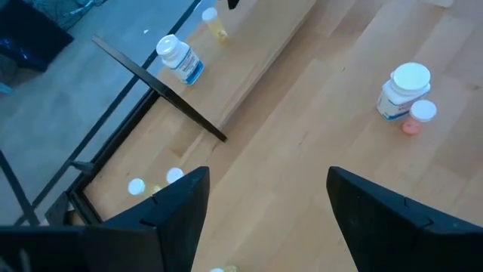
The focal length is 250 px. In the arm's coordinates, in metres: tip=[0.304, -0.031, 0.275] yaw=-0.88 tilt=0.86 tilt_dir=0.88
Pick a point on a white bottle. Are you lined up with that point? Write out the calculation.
White bottle: at (405, 90)
Going straight down, the gripper lands at: (292, 241)
Offset right in the picture ≈ 0.157 m
Offset up in the picture ≈ 0.159 m
Picture right, in the arm's axes = (cos(yaw), sin(yaw)) = (cos(-0.88), sin(-0.88)) = (0.637, -0.771)
Picture up, in the arm's axes = (-sin(yaw), cos(yaw)) = (0.771, 0.637)
Move = offset right · picture right + offset up · picture up = 0.157 · (0.637, -0.771) + 0.159 · (0.771, 0.637) = (0.223, -0.020) m
Target = tip + move = (0.304, -0.031) + (0.223, -0.020) = (0.527, -0.051) m
Length of the move = √(0.223² + (-0.020)²) = 0.224 m
Lined up (within 0.02 m)? 0.224 ≥ 0.02, so no
